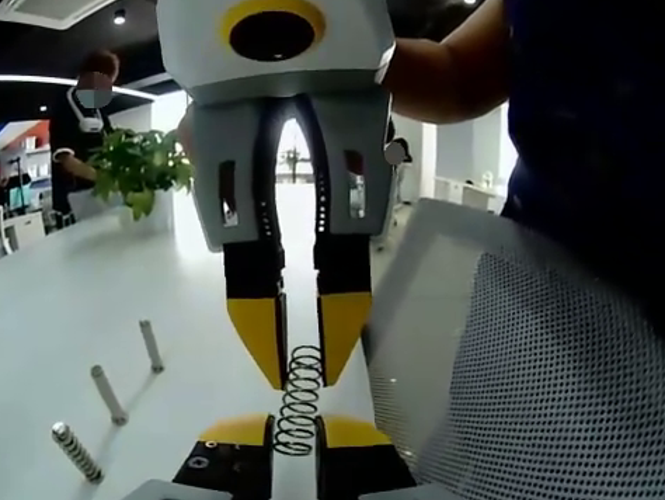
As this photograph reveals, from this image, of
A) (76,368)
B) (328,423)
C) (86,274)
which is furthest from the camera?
(86,274)

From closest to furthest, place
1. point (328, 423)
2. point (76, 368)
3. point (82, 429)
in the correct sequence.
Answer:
point (328, 423), point (82, 429), point (76, 368)

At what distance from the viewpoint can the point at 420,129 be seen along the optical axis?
4.538 metres

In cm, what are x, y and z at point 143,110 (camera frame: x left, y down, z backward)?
(347.6, -277.8, -438.3)

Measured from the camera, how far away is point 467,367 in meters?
0.194

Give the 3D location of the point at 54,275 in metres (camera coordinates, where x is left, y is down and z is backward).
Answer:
(0.624, 0.042, -0.449)

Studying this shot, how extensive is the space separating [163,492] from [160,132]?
0.833 metres

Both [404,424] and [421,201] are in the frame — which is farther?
[421,201]

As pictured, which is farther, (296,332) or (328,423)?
(296,332)

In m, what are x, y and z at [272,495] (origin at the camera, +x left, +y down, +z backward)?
(0.034, 0.155, -0.139)

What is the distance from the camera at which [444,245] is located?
0.275 meters

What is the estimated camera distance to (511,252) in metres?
0.203

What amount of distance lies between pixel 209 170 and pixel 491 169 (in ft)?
16.559

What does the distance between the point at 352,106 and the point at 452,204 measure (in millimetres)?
202

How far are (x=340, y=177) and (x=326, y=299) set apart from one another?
47 mm

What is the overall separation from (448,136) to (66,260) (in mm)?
5043

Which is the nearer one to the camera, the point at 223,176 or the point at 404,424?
the point at 223,176

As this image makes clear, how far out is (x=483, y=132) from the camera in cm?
417.8

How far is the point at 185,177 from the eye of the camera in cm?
75.5

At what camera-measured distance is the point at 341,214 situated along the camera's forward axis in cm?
11.2

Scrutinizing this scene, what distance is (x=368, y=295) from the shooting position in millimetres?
114

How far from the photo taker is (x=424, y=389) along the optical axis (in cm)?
21.7

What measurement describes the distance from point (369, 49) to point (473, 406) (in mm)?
208
